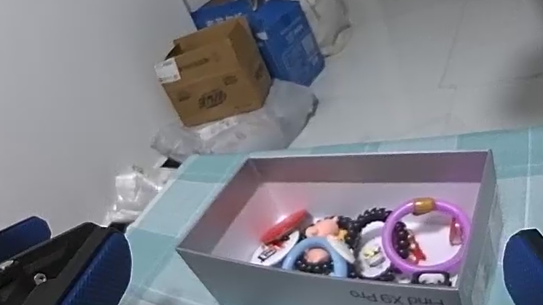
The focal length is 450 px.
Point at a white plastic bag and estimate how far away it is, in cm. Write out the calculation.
Pixel: (272, 126)
Endpoints: (172, 158), (316, 99)
Size in the image = sqrt((316 - 172)**2 + (158 - 99)**2) = 156 px
Real size ~ 46.3 cm
Depth = focal length * real size / size in the image = 450 * 46.3 / 156 = 133.6 cm
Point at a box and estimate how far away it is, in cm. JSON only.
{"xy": [272, 185], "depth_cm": 34.3}
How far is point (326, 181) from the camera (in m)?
0.32
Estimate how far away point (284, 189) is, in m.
0.34
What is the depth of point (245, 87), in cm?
122.9
